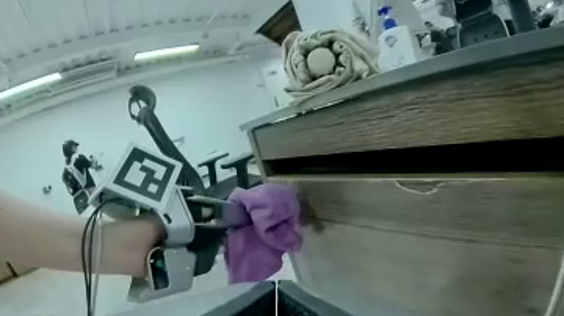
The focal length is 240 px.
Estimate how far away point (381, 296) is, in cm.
27.2
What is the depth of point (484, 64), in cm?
11.8
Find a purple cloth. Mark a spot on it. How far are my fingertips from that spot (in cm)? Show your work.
Where the fingertips would meet: at (260, 275), depth ≈ 10.7 cm
Purple cloth: at (254, 249), depth ≈ 30.7 cm
Ahead = object depth - fingertip depth = 30.7 - 10.7 = 20.0 cm
Right of the fingertips ≈ -2.1 cm
Down from the fingertips ≈ 6.2 cm
Total distance = √(ahead² + right² + down²) = √(20.0² + (-2.1)² + 6.2²) = 21.0 cm
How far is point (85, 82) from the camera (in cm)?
337.6
